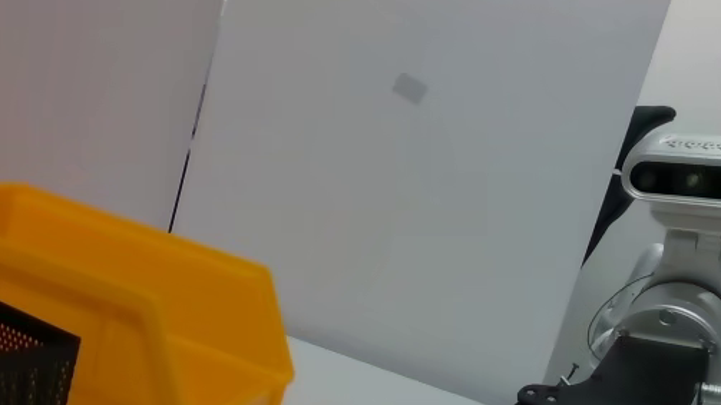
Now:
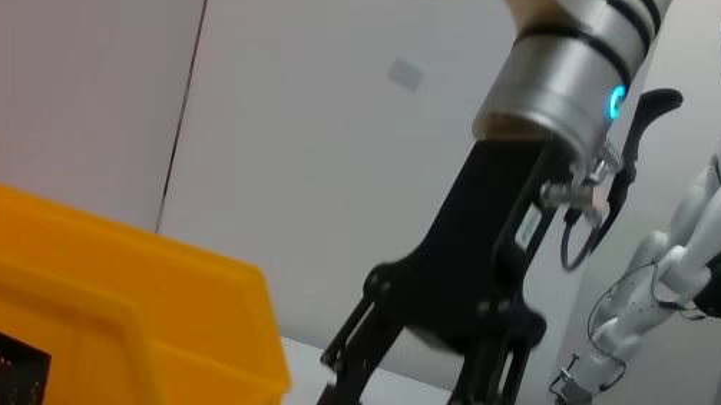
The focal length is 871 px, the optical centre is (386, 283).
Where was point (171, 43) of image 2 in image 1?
[187, 54]
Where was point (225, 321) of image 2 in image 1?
[234, 316]
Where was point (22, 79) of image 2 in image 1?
[48, 87]
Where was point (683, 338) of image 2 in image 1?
hidden
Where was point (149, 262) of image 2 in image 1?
[165, 260]
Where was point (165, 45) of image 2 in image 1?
[182, 55]
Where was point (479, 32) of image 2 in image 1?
[480, 48]
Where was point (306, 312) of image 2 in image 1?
[310, 313]
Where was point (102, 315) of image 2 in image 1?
[124, 305]
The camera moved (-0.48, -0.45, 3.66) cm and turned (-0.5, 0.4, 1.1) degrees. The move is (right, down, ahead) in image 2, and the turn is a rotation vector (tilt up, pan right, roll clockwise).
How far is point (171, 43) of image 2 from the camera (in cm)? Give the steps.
In image 1: (187, 54)
Lens distortion: small
Without the rotation = (187, 54) rotated by (0.5, -0.4, -1.1) degrees = (176, 49)
Parallax in y = 49 - 43 = 6 px, too small to triangulate
Depth: about 77.6 cm
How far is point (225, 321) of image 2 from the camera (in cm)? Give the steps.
In image 1: (234, 316)
Lens distortion: small
Without the rotation = (234, 316) rotated by (0.5, -0.4, -1.1) degrees = (228, 311)
Parallax in y = 311 - 321 = -10 px
Pixels from centre = 311 - 283 = 28 px
Depth = (focal length * move down - pixels from centre * move ahead) / parallax = (871 * (-0.45) - 28 * 3.66) / (-10) = (-391.95 - 102.48) / (-10) = -494.43 / (-10) = 49.4 cm
